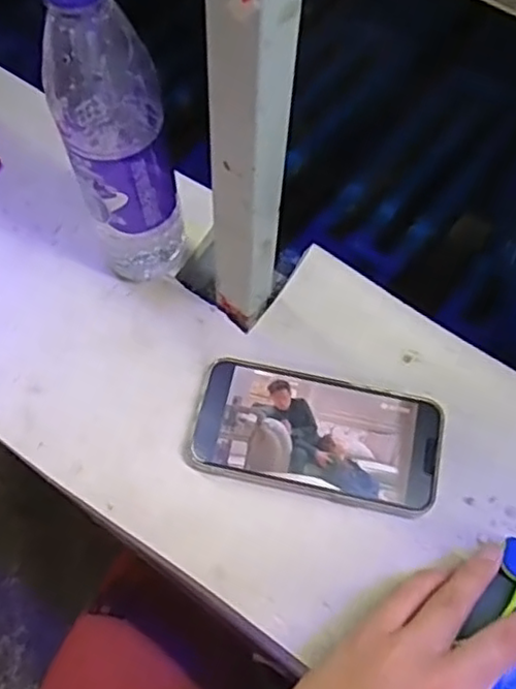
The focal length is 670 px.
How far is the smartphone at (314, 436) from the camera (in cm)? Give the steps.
Opposite edges: (197, 410), (439, 462)
Physical size across the view: about 16.7 cm
Size in the image = sqrt((439 - 197)^2 + (462 - 410)^2) = 248 px
Depth = focal length * physical size / size in the image = 670 * 16.7 / 248 = 45.1 cm
